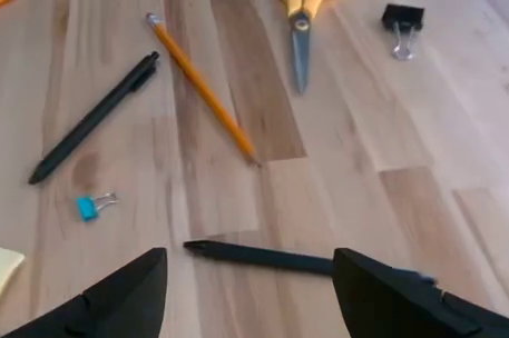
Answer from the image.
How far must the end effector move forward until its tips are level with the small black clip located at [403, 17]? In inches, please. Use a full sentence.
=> In the gripper's forward direction, the gap from the tips to the small black clip located at [403, 17] measures 10.4 in.
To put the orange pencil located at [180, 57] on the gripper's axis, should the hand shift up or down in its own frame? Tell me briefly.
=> The gripper should go up.
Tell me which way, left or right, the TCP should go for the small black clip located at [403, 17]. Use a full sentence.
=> With the gripper as reference, the small black clip located at [403, 17] sits to the right.
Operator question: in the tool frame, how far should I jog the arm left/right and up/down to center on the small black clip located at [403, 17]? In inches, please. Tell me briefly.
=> You'd move 6.0 in right and 3.9 in up.
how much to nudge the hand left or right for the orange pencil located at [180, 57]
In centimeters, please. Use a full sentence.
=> The sideways correction needed to align the end effector with the orange pencil located at [180, 57] is 4.4 cm left.
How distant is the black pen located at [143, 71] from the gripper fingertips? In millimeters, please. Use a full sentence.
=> Distance from the claw tips to the black pen located at [143, 71] is estimated at 228 mm.
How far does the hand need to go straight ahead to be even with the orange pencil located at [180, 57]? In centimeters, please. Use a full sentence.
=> The forward offset of the orange pencil located at [180, 57] from the gripper's fingertips along the gripper's pointing direction is 22.7 cm.
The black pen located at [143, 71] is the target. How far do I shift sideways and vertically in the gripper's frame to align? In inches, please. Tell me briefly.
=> Shift 2.9 in left and 2.0 in up.
